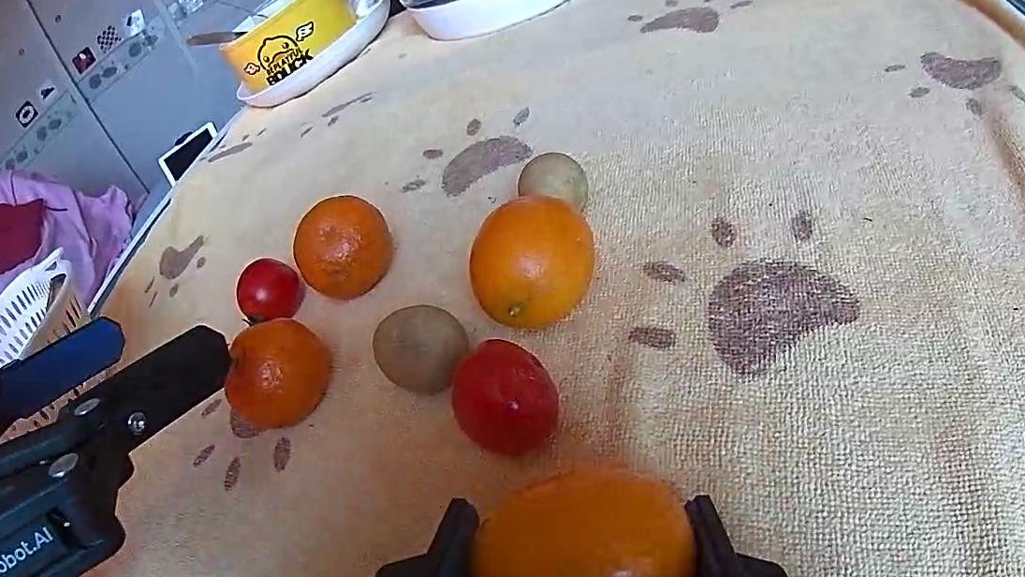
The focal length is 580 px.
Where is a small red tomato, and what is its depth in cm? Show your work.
Location: (504, 400)
Edges: (463, 359), (546, 442)
Size in pixels = √((546 - 463)² + (442 - 359)²) = 117 px
Real size ≈ 3.0 cm
Distance from the camera = focal length · real size / size in pixels = 580 · 3.0 / 117 = 14.9 cm
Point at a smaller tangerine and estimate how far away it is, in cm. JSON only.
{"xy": [343, 239], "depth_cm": 20.1}
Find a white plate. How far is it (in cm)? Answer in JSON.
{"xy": [369, 28], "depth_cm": 43.7}
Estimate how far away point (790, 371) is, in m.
0.145
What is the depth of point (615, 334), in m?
0.170
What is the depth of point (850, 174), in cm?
18.2
